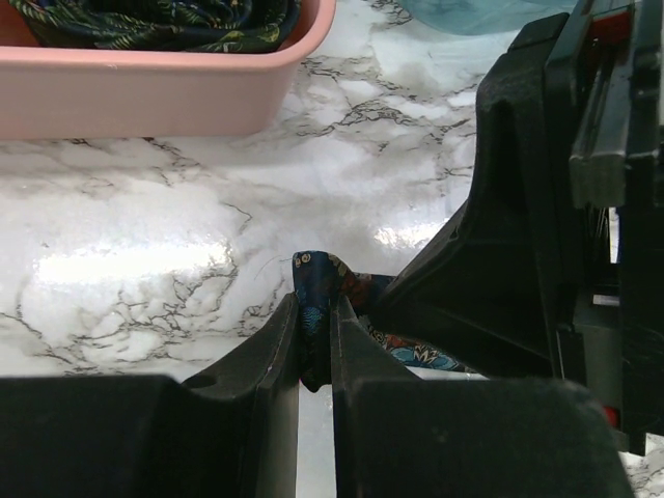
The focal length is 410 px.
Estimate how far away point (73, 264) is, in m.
0.184
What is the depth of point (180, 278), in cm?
19.5
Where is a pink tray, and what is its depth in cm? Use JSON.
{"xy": [58, 92], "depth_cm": 13.6}
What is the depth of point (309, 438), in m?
0.203
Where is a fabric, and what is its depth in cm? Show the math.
Location: (239, 26)
Edges: (30, 26), (294, 26)
Apparent size = 294 - 30 = 264 px
Physical size ≈ 8.1 cm
Depth = focal length * physical size / apparent size = 410 * 8.1 / 264 = 12.6 cm
